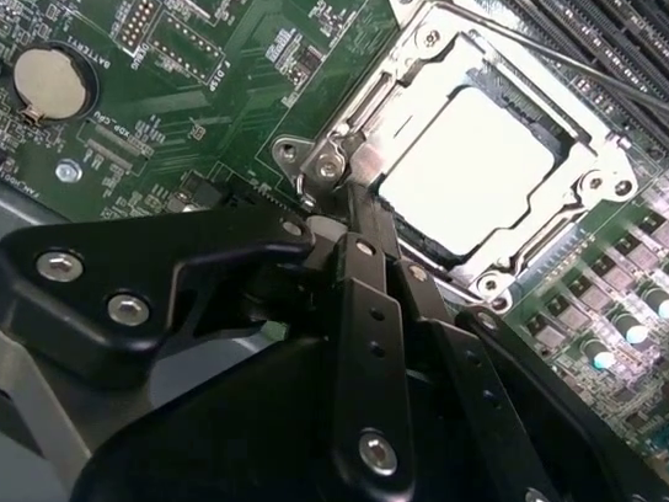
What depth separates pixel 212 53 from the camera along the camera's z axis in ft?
0.46

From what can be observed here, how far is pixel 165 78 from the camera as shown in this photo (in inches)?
5.58

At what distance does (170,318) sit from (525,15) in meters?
0.13

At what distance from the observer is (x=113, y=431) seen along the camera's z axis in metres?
0.06

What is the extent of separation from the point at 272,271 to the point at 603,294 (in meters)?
0.13

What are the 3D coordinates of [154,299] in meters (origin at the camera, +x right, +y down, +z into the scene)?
(-0.028, 0.007, 0.074)

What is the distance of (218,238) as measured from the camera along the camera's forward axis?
0.314 ft

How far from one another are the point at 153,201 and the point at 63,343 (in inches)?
3.95

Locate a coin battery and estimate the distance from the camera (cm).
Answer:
(49, 84), 13.6 cm

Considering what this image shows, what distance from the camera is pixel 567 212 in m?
0.16

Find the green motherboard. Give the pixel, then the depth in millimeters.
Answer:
(241, 33), 137 millimeters

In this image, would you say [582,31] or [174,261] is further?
[582,31]

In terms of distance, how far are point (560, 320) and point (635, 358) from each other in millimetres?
46

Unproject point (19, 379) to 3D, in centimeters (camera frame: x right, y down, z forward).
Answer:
(-4.6, 1.9, 6.9)

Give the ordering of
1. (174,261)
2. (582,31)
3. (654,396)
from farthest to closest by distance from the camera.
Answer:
1. (654,396)
2. (582,31)
3. (174,261)

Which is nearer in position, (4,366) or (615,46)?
(4,366)

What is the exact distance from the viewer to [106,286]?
72 millimetres

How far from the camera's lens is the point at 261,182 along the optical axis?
0.518 ft

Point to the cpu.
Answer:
(464,169)

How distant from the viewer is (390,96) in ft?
0.46
